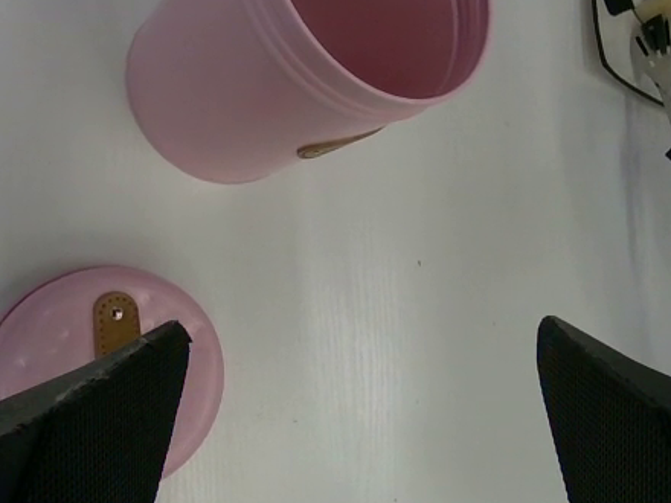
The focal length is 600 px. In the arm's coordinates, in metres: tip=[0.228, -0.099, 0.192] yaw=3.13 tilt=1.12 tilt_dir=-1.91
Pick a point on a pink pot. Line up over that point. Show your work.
Pink pot: at (325, 17)
Going straight down, the gripper lands at: (152, 336)
Offset right in the image ≈ 0.066 m
Offset up in the image ≈ 0.168 m
Image right, in the arm's axes = (cos(yaw), sin(yaw)) = (cos(3.13), sin(3.13)) = (-1.000, 0.012)
Image up, in the arm's axes = (-sin(yaw), cos(yaw)) = (-0.012, -1.000)
Move = offset right × image right + offset up × image up = 0.066 × (-1.000, 0.012) + 0.168 × (-0.012, -1.000) = (-0.068, -0.167) m
New position = tip + move = (0.228, -0.099) + (-0.068, -0.167) = (0.160, -0.266) m
Length of the move = √((-0.068)² + (-0.167)²) = 0.180 m
Lined up before the move (within 0.02 m)? 0.180 ≥ 0.02, so no
